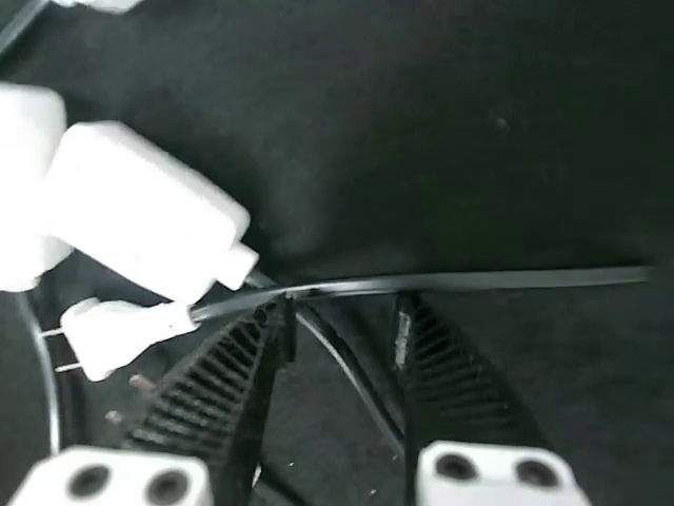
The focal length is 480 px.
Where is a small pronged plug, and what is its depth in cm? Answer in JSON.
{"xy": [106, 333], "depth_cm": 13.9}
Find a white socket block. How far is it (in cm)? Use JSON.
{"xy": [147, 227], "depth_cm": 12.2}
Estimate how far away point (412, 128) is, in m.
0.121
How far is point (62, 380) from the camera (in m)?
0.167
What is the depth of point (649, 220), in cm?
11.9
